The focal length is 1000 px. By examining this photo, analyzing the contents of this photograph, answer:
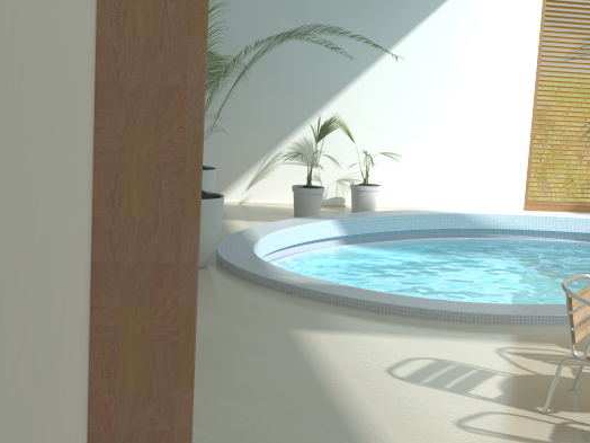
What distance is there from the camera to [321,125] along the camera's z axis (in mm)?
13372

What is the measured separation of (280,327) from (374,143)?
6.81 m

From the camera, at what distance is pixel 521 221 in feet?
43.4

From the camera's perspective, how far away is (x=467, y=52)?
1356 centimetres

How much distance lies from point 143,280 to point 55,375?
1.65 metres

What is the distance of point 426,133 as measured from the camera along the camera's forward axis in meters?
13.6

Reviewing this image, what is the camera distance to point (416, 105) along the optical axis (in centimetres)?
1355

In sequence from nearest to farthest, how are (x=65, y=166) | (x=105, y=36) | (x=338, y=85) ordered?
(x=65, y=166), (x=105, y=36), (x=338, y=85)

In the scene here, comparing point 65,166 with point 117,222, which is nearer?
point 65,166

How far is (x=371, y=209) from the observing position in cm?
1305

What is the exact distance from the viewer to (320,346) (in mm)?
6626

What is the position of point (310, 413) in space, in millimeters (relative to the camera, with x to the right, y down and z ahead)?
(82, 1023, 5324)

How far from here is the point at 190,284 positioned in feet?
9.46

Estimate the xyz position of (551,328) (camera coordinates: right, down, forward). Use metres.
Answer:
(1.93, 0.81, 7.43)

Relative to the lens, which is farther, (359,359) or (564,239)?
(564,239)

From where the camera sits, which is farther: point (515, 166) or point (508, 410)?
point (515, 166)

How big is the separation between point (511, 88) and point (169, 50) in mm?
11552

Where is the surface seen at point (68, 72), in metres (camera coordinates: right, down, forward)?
(-0.30, -0.19, 1.33)

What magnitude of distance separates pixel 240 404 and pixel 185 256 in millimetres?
2695

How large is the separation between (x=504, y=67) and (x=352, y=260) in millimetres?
4267

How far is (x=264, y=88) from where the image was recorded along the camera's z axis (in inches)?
518

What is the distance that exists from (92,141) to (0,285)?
83.8 inches

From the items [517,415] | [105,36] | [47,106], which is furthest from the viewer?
[517,415]
